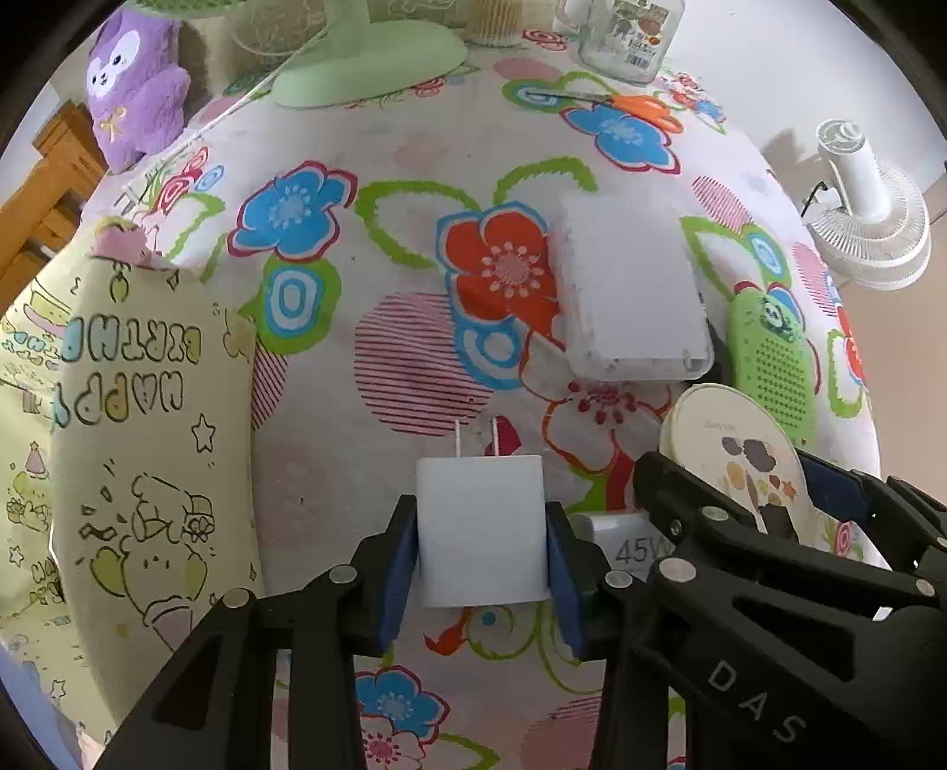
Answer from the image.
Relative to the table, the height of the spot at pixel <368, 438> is 0.0 cm.
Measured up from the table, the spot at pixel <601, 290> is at 2.8 cm.
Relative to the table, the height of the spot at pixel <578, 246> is 2.8 cm.
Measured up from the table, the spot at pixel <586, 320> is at 2.8 cm.
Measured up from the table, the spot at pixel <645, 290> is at 2.9 cm.
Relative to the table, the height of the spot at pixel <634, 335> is 2.8 cm.
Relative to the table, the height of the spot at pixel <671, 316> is 2.9 cm.
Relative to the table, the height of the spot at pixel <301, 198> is 0.0 cm.
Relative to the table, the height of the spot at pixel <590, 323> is 2.8 cm.
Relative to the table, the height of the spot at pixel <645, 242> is 2.9 cm.
